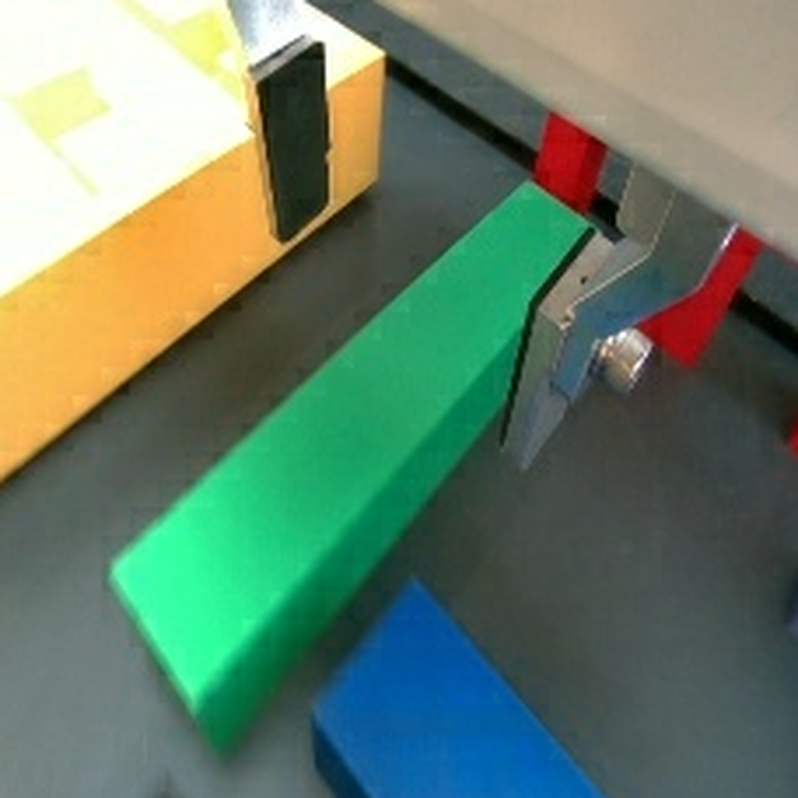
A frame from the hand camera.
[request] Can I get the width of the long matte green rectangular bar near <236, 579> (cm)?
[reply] 5.5 cm
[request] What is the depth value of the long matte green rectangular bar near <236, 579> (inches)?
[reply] 5.5 in
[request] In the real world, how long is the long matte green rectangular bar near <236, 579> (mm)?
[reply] 195 mm
